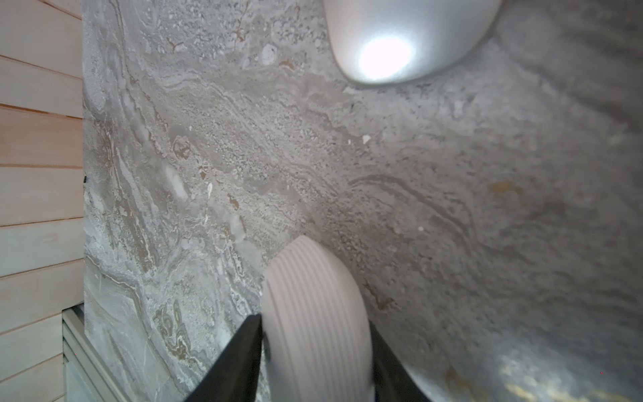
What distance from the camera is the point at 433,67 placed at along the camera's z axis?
0.273 feet

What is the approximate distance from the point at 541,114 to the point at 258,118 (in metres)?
0.119

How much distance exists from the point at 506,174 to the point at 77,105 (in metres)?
0.464

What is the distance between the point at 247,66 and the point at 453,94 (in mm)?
106

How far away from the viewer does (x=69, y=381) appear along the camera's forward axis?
13.91 inches

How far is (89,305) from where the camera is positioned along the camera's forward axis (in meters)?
0.287

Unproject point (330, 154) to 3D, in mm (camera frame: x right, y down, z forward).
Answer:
(11, -20, 108)

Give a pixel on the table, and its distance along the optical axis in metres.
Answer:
[452,174], 0.084 metres

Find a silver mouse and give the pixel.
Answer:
[410,38]

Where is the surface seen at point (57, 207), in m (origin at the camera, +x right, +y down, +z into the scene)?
(-0.362, 0.013, 0.324)

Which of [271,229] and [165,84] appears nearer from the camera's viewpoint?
[271,229]

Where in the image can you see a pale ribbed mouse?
(305,275)

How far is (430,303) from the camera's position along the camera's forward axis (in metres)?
0.090

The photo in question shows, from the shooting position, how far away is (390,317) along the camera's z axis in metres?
0.098

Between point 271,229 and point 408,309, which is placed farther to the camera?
point 271,229

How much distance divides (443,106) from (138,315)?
29.2 centimetres

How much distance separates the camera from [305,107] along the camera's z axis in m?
0.113

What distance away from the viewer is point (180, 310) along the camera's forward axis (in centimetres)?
18.3

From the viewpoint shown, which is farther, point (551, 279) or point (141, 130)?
point (141, 130)

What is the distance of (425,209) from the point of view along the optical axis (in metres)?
0.089
